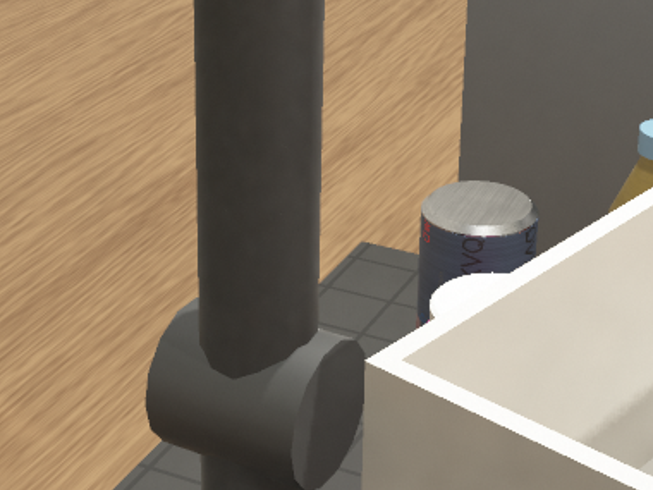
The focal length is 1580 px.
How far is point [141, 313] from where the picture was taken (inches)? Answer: 94
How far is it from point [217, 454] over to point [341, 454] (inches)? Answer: 2
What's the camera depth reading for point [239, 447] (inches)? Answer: 26
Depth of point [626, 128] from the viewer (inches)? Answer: 48
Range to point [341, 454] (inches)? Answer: 28
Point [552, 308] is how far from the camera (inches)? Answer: 29
